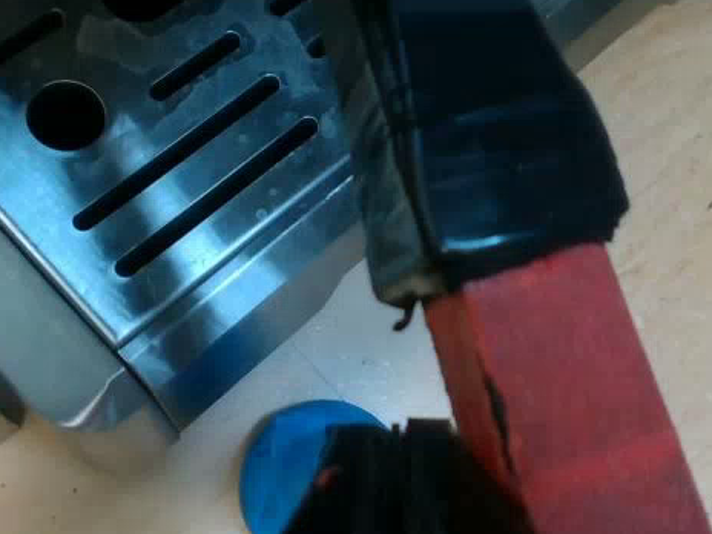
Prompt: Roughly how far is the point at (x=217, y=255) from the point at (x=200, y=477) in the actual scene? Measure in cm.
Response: about 7.7 cm

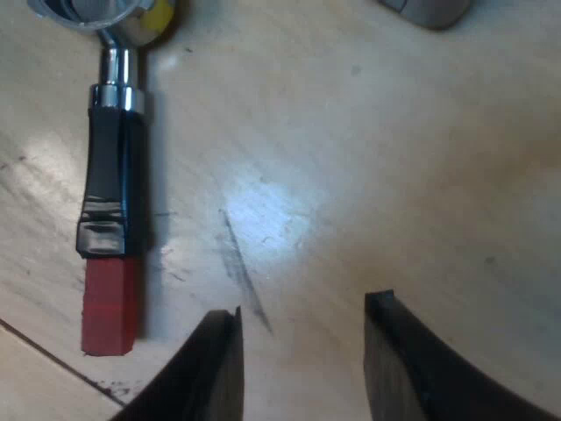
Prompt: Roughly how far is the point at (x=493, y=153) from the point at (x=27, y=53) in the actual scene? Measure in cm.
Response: about 23.8 cm

